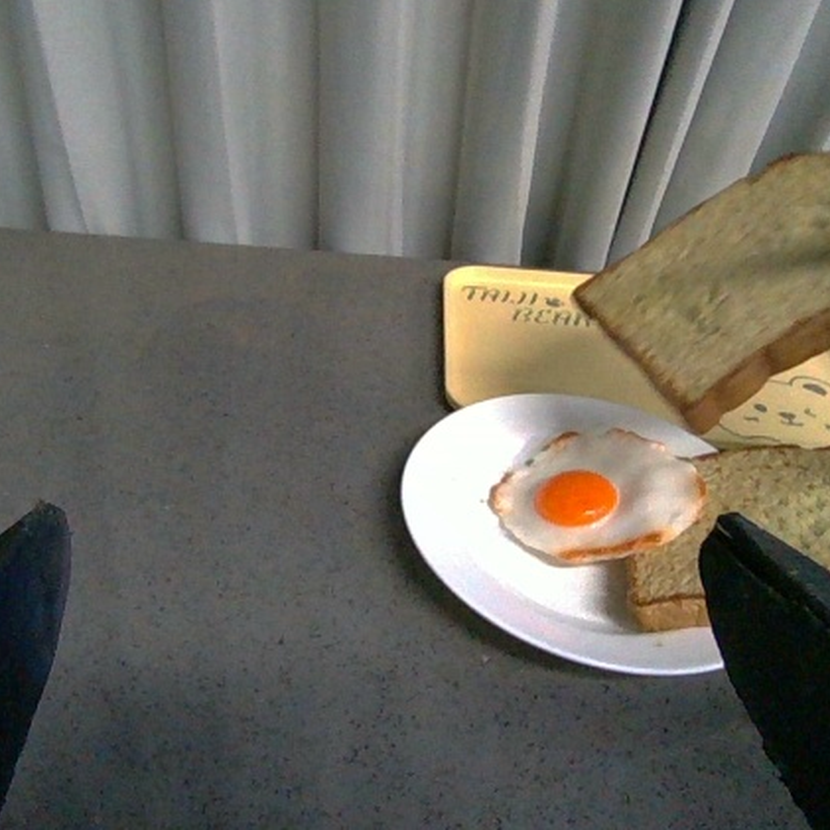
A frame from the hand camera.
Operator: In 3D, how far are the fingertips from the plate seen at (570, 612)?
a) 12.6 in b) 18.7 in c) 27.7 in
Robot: a
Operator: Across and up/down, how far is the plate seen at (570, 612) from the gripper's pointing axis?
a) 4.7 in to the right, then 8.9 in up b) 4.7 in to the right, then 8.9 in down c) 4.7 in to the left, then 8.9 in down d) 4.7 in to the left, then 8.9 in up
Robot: b
